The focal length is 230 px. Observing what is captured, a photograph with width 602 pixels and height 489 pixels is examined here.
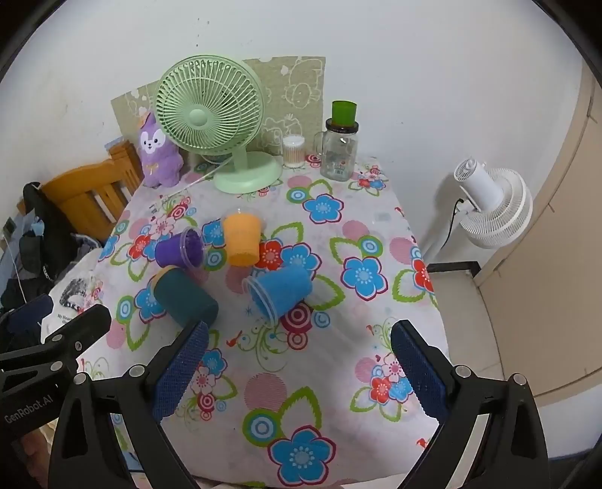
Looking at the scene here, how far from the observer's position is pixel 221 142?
372mm

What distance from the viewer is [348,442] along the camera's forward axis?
22.5 centimetres

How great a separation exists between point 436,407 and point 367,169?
1.956ft

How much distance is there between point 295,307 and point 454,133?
0.70m

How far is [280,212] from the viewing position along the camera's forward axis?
467mm

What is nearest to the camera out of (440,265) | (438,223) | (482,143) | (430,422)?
(430,422)

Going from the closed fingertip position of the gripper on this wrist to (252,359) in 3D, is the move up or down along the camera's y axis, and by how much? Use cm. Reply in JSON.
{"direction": "down", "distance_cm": 10.7}

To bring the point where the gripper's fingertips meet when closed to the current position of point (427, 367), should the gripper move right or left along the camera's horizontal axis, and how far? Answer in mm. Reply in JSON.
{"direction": "right", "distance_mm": 48}

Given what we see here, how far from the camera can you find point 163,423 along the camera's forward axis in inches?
8.98

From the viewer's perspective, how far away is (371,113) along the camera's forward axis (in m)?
0.51

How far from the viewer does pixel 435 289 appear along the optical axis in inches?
45.71

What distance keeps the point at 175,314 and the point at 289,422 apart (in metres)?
0.22

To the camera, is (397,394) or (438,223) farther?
(438,223)

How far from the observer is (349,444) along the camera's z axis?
0.733 feet

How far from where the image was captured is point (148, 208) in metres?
0.50

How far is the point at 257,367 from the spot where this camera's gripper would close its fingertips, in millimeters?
208

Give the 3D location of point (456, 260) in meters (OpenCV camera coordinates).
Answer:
(0.919, 0.022, 1.132)

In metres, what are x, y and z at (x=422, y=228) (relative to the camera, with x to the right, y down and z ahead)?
(0.522, -0.119, 0.880)

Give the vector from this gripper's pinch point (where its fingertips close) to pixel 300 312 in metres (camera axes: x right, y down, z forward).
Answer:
(0.000, 0.046, 0.212)

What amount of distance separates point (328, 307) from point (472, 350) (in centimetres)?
117.6

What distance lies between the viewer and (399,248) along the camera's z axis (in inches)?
16.15

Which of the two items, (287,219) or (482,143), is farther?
(482,143)

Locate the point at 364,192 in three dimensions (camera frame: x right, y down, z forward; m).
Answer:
(0.151, -0.150, 0.507)

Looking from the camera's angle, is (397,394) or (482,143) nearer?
(397,394)

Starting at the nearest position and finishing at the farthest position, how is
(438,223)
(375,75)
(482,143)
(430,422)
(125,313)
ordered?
(430,422) < (125,313) < (375,75) < (482,143) < (438,223)

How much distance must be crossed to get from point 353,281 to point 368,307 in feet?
0.17

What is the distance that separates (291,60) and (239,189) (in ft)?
1.13
